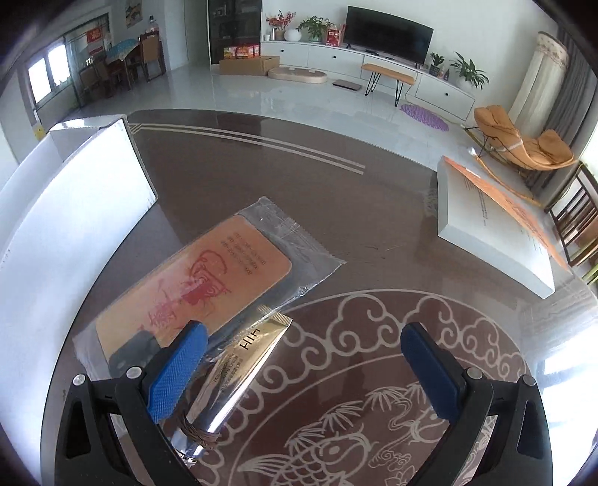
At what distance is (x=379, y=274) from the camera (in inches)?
7.10

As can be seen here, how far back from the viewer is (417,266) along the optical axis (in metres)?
0.187

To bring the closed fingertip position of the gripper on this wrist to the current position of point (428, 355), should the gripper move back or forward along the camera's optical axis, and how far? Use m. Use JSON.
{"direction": "back", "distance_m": 0.052}

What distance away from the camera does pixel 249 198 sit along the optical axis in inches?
8.36

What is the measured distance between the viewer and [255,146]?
0.853ft

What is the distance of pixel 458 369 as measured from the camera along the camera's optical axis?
0.063 metres

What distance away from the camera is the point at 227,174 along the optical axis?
230 mm

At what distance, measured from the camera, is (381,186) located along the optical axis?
23.7 centimetres

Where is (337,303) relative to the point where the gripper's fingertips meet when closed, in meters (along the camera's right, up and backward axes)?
(0.024, 0.002, -0.036)

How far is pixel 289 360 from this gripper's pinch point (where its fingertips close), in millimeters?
36

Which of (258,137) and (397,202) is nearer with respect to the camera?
(397,202)

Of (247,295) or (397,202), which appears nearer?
(247,295)

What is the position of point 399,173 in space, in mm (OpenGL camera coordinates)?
(120, 103, -255)

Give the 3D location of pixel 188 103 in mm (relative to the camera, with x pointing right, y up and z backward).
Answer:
(-1078, 1434, -1606)

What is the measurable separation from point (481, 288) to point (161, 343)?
28.3cm

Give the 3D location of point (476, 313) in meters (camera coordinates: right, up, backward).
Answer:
(0.163, -0.054, -0.166)

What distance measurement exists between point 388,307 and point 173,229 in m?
0.198

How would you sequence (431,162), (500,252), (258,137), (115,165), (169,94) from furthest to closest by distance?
(169,94) → (431,162) → (258,137) → (500,252) → (115,165)

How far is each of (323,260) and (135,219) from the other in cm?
17.9

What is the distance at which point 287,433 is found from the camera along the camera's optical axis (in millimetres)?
115

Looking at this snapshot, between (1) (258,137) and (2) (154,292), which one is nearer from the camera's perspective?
(2) (154,292)

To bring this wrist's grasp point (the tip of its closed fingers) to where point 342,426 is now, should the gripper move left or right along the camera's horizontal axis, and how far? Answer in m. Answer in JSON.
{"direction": "right", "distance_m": 0.025}

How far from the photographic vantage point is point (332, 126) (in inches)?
54.36

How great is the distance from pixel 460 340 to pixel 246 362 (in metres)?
0.171

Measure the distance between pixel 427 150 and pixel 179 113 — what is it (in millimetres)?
1573

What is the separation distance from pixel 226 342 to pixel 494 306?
0.818 feet

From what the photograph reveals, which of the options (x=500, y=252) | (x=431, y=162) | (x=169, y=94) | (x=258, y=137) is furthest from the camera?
(x=169, y=94)
